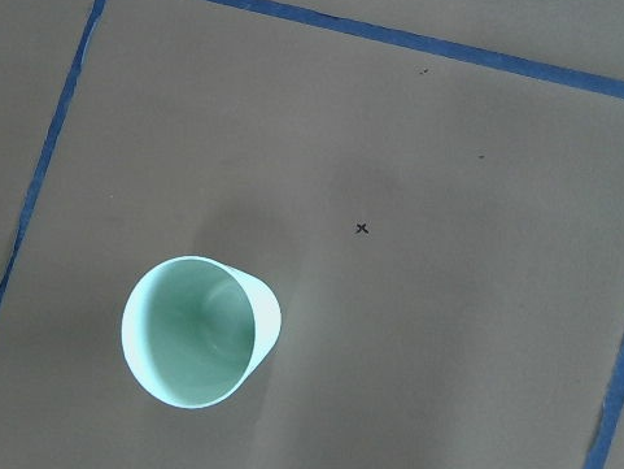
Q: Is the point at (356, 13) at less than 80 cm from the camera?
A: Yes.
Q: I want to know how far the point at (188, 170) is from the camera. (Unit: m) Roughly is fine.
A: Roughly 0.40 m.
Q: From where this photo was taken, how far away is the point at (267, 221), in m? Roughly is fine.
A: Roughly 0.39 m.
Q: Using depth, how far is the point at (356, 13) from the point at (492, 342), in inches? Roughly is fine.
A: Roughly 9 in.
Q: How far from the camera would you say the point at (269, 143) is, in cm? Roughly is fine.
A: Roughly 39 cm.
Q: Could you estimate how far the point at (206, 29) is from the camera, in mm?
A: Roughly 408 mm.
